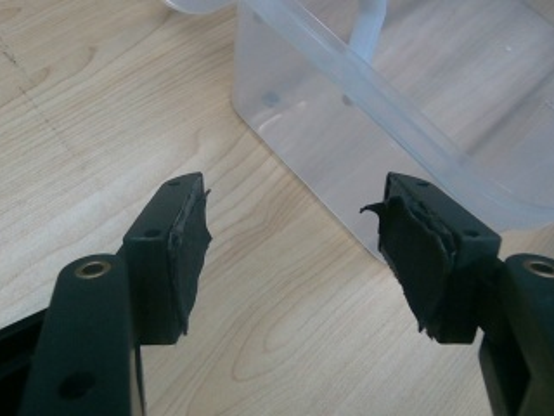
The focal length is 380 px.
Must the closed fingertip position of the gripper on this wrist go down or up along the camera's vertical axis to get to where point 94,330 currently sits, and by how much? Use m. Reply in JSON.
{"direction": "down", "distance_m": 0.017}

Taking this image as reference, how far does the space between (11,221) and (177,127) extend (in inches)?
4.29

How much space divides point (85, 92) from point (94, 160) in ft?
0.169

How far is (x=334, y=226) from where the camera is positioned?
0.771 feet

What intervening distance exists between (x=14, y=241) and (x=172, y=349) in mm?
103

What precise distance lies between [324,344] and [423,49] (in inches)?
9.75

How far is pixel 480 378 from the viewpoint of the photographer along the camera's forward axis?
0.702ft

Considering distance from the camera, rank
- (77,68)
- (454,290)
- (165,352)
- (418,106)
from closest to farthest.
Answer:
1. (454,290)
2. (165,352)
3. (77,68)
4. (418,106)

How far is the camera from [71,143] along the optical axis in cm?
22.6

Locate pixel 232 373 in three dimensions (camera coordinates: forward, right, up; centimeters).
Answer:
(19.3, -2.3, -8.5)

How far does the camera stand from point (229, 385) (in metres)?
0.190

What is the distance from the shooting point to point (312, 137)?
20.7cm

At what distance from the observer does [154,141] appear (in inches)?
9.30

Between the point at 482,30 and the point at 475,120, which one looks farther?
the point at 482,30

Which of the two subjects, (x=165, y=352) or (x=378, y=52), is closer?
(x=165, y=352)

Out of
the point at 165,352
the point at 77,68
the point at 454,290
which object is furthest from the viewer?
the point at 77,68

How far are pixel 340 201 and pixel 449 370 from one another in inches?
4.45

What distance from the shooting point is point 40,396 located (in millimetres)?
48

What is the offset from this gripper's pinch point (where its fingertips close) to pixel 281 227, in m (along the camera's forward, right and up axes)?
(0.117, -0.005, -0.010)

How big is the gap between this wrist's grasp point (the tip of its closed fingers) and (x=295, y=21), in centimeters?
9.2

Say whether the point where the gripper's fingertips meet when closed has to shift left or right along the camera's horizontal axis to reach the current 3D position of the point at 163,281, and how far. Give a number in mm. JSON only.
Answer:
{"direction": "left", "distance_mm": 31}

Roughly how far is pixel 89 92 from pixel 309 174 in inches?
6.02

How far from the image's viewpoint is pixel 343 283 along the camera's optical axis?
222mm

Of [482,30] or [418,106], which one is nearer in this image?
[418,106]

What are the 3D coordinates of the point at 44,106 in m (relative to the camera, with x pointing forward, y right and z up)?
(0.232, -0.147, 0.064)

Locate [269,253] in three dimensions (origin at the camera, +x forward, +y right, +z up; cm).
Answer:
(22.1, -0.5, -2.7)

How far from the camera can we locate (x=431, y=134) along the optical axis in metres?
0.141
